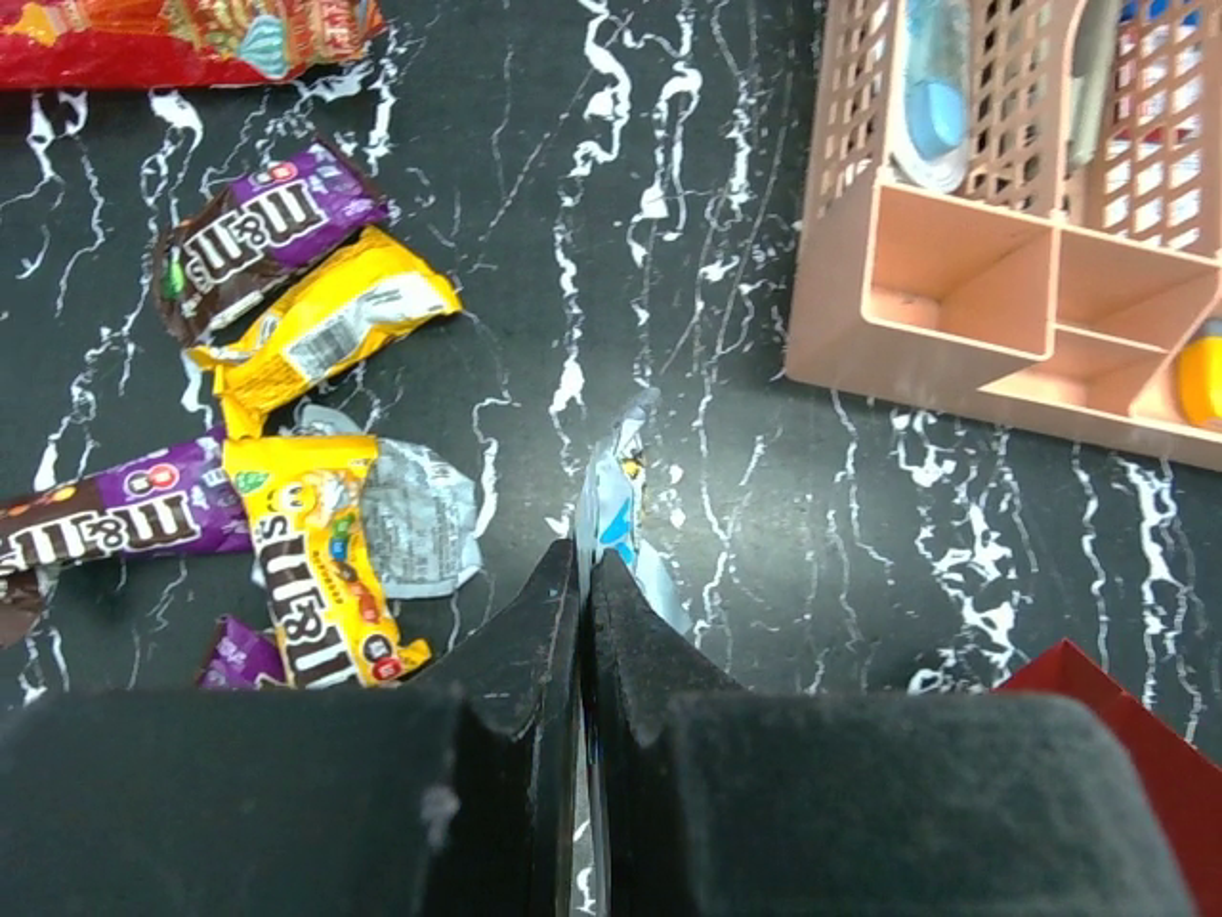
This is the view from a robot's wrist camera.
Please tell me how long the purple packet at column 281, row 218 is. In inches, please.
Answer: I make the purple packet at column 281, row 218 about 4.3 in.
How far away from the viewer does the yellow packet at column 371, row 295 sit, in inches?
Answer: Around 13.2 in.
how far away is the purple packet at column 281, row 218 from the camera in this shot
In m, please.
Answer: About 0.339 m.
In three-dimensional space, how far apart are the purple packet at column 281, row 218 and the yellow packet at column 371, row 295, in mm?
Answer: The distance is about 56 mm.
